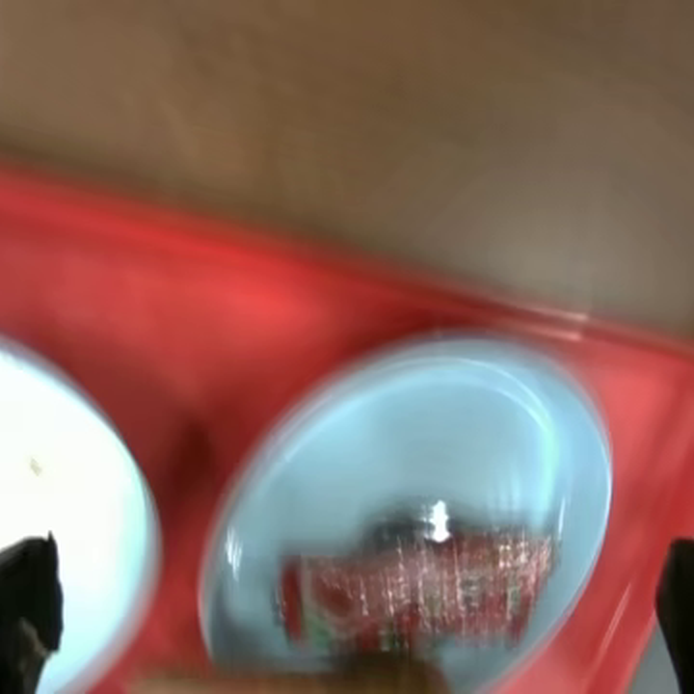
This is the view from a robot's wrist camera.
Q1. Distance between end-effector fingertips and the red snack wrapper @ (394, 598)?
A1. Roughly 18 cm.

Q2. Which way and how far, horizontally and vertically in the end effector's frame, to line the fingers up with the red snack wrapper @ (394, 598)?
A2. Right by 1 cm; down by 14 cm.

